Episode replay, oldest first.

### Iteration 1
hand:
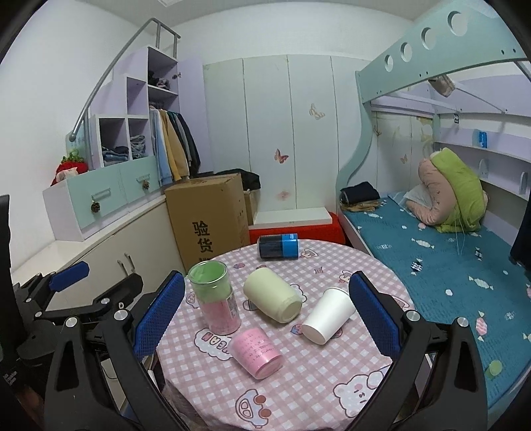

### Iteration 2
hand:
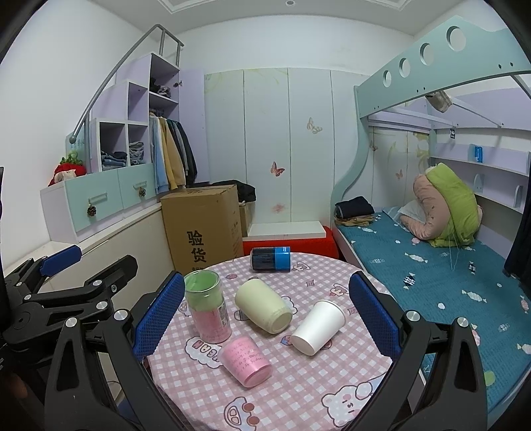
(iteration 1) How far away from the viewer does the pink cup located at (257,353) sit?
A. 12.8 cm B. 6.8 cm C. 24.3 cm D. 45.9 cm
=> C
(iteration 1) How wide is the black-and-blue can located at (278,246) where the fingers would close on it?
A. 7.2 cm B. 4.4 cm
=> A
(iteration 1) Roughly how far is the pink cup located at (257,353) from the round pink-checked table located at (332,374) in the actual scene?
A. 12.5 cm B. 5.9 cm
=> A
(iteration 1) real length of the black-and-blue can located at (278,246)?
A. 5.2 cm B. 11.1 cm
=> B
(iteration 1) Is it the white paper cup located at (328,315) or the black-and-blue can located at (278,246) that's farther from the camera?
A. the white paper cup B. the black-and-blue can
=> B
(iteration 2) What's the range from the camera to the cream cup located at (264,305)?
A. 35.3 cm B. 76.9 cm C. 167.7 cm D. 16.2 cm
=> A
